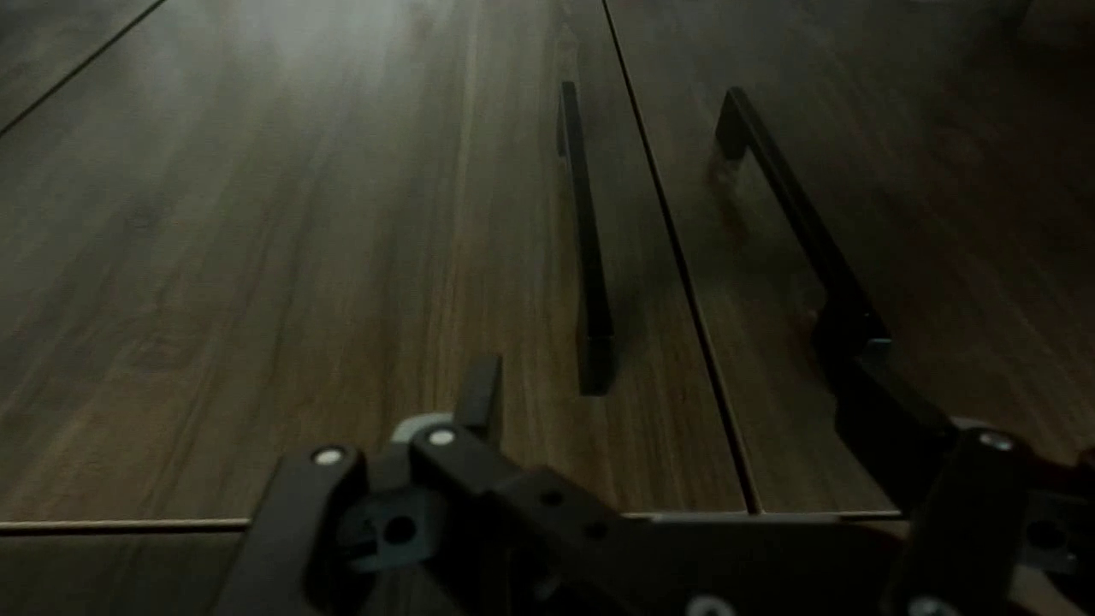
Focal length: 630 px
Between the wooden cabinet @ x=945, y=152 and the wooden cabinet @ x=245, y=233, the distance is 17 in.
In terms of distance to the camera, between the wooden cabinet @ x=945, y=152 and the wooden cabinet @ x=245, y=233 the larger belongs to the wooden cabinet @ x=945, y=152.
